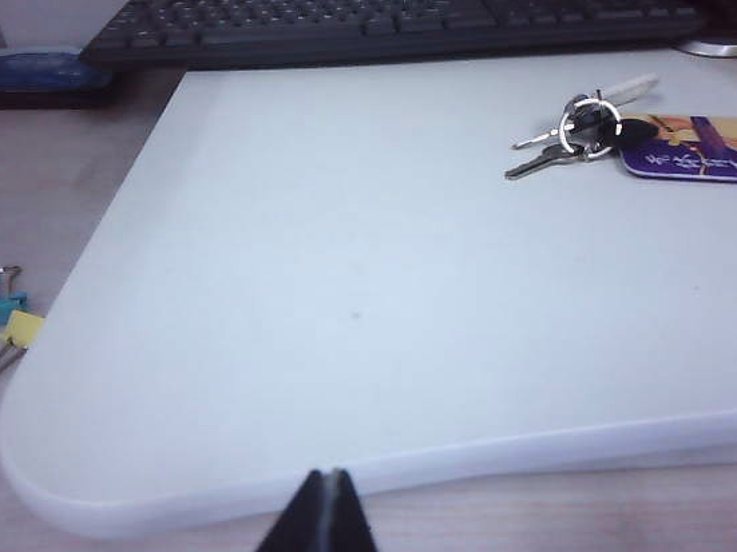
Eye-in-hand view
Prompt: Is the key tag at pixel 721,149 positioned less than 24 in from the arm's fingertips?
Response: yep

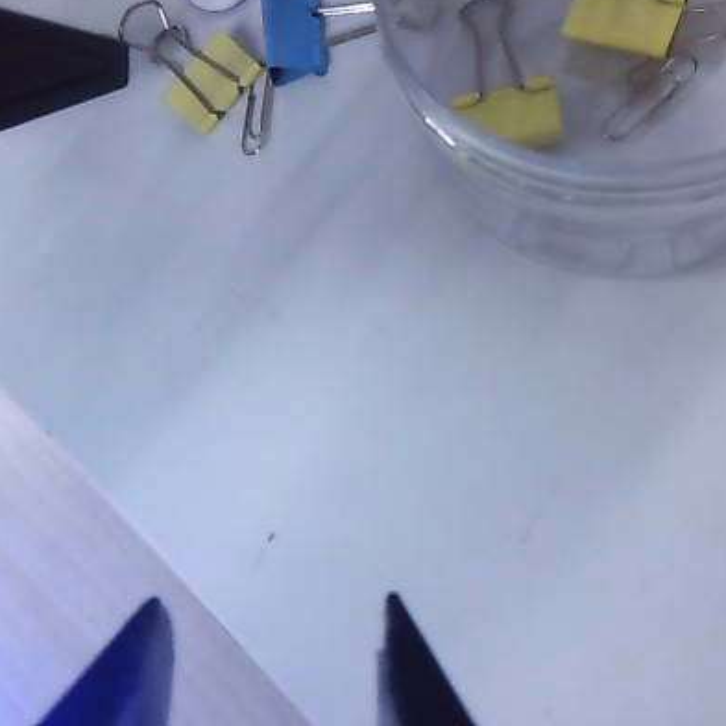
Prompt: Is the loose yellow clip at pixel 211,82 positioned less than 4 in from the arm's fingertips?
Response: nope

